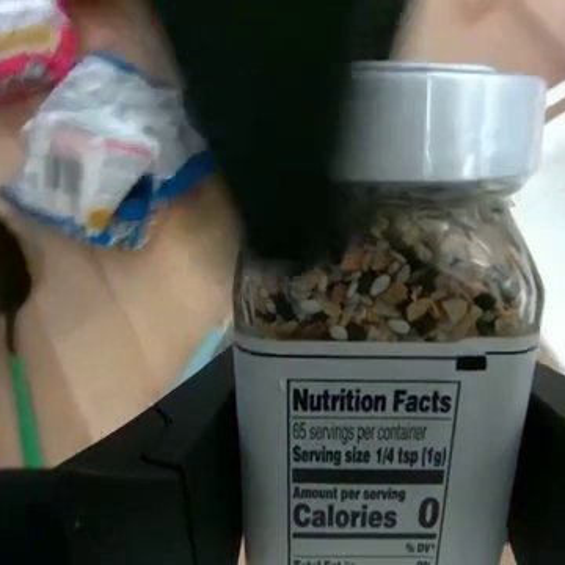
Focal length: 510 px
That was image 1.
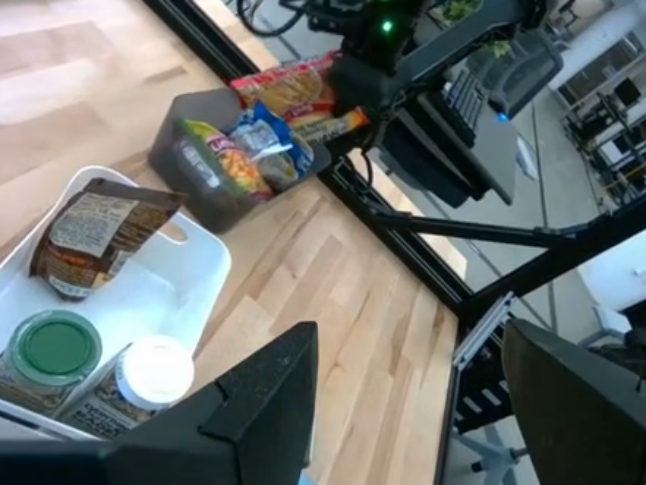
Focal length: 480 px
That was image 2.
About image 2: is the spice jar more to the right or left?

left

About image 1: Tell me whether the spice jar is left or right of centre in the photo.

right

